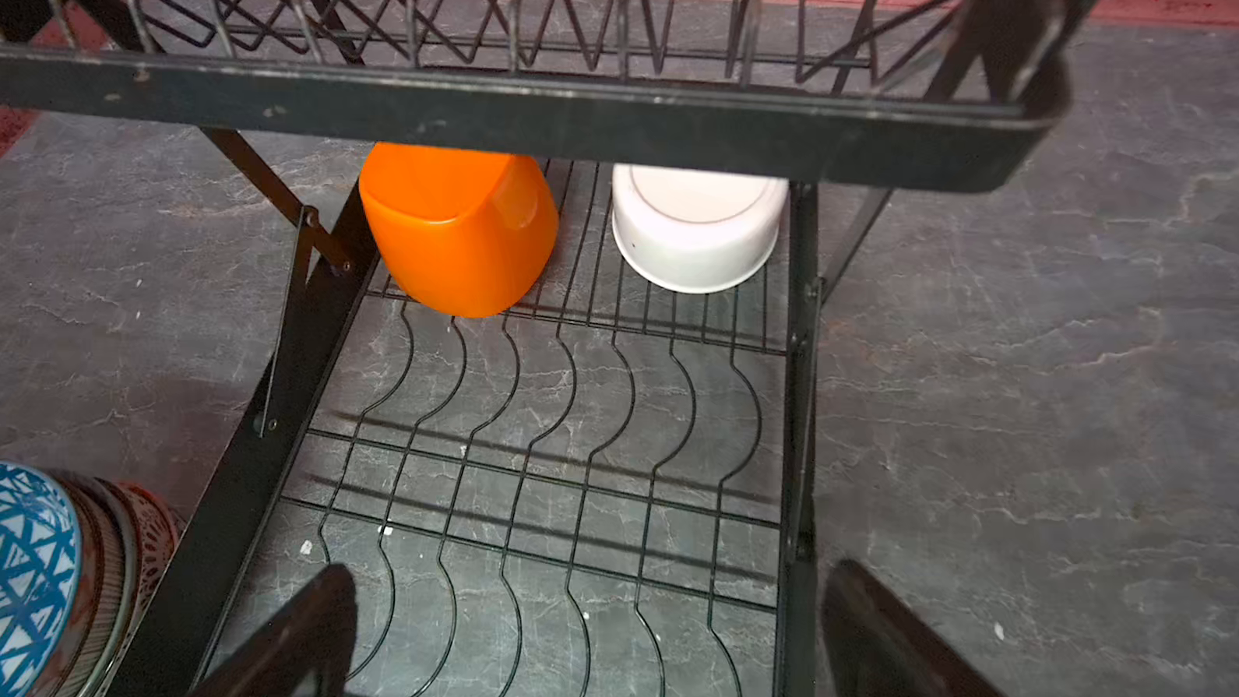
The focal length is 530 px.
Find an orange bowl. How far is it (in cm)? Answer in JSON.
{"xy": [459, 209], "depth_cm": 27.9}
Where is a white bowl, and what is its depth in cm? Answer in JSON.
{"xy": [693, 222], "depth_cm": 28.8}
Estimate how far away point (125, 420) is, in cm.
36.0
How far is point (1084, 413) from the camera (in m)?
0.296
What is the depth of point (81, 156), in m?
0.486
